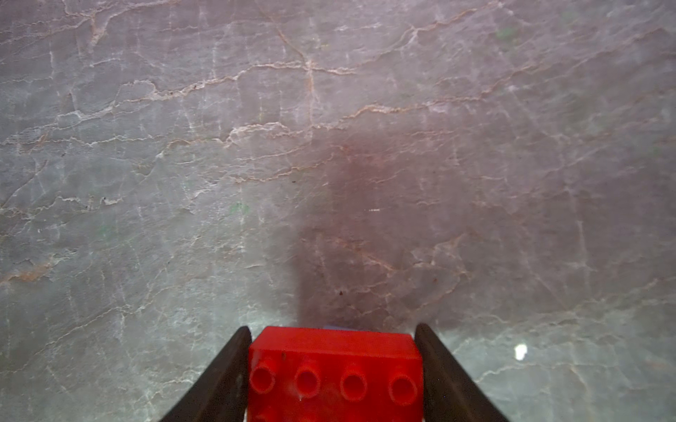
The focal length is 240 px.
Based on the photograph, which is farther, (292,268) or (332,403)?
(292,268)

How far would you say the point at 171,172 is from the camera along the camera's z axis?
6.06 inches

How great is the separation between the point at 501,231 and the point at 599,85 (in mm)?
96

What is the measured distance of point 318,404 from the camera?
0.076 metres

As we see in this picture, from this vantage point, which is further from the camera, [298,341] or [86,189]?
[86,189]

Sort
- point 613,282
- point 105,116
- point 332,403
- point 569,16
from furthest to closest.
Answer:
point 105,116 > point 569,16 > point 613,282 > point 332,403

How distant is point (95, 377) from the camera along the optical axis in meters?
0.140

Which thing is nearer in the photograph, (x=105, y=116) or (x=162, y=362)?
(x=162, y=362)

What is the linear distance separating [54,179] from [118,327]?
10.7cm

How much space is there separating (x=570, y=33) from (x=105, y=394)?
0.335 metres

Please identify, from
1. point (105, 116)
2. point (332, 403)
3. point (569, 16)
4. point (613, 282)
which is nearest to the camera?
point (332, 403)

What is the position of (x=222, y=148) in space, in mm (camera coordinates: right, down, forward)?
(-72, -35, 152)

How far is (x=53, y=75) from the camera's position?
0.176 metres

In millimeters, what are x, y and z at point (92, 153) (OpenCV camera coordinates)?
(-166, -34, 162)

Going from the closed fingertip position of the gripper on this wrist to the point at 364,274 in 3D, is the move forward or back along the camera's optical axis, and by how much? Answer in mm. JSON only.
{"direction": "forward", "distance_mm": 37}

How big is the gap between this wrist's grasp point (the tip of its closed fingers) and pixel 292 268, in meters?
0.051

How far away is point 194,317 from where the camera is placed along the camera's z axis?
139 mm

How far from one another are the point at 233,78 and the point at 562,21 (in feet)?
0.671

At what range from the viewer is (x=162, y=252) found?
0.147 metres

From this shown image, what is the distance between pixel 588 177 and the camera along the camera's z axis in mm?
126

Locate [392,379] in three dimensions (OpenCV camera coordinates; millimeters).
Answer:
(19, 52, 76)

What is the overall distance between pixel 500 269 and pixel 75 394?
9.90 inches

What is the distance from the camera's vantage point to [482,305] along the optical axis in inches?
4.85

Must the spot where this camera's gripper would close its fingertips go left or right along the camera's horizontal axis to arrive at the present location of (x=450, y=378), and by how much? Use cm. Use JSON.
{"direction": "right", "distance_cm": 3.3}

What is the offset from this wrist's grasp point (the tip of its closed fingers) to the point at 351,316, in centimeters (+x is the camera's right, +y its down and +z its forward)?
(0.9, 0.6, 3.4)

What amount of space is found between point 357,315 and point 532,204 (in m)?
0.110

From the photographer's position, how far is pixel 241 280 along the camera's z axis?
139 mm
